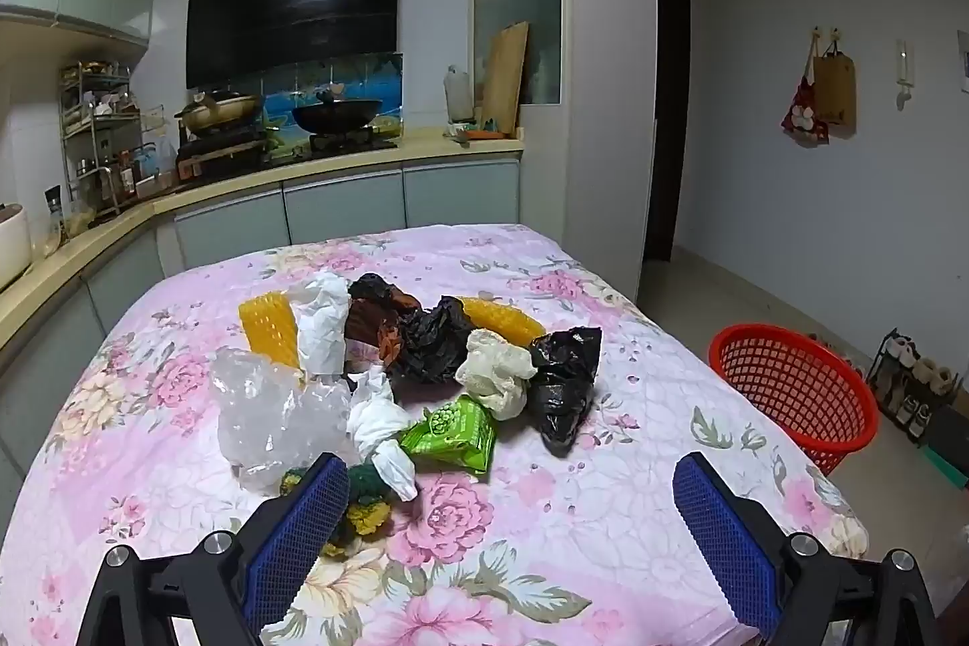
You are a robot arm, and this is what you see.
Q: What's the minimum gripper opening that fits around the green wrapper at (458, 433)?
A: 45 millimetres
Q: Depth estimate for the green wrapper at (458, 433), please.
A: 232 millimetres
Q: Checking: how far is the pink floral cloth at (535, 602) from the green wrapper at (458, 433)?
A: 105 millimetres
